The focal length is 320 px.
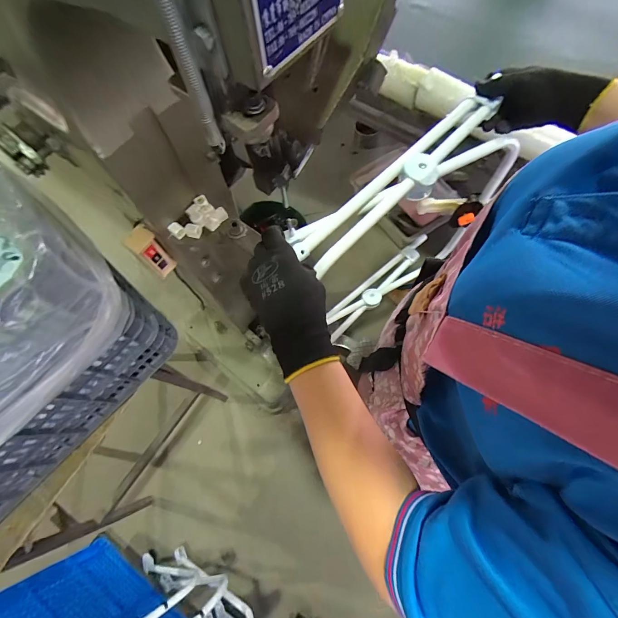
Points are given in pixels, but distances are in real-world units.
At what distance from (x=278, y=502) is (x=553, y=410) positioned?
50.32 inches

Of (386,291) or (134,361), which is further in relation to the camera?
(386,291)

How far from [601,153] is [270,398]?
1.213 m

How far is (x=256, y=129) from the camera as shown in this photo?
192 millimetres

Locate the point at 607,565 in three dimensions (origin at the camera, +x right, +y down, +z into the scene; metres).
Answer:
(0.117, 0.100, 0.124)

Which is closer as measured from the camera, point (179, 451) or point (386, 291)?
point (386, 291)

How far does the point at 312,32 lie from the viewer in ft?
0.567

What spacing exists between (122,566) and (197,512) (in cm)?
27.4

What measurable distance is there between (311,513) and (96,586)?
671mm

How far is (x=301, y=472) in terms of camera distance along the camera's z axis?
48.45 inches

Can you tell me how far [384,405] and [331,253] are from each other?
23.2 cm

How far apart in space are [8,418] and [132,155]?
404mm

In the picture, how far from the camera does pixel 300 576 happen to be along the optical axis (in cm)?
110.0

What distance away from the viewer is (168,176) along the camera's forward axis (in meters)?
0.524

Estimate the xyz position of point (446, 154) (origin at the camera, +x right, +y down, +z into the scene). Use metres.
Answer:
(0.193, -0.217, 0.445)

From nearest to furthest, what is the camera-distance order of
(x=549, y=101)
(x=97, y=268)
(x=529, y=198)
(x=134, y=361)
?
(x=529, y=198) < (x=549, y=101) < (x=97, y=268) < (x=134, y=361)

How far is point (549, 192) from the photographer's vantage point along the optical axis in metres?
0.192

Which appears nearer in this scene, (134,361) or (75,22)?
(75,22)

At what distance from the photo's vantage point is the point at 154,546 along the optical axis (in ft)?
3.874

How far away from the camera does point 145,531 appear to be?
1206 mm

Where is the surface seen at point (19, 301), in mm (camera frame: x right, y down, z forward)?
(-328, -9, 360)

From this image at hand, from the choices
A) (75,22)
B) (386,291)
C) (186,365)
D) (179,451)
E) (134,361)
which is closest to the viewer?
(75,22)

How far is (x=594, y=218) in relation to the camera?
0.165m
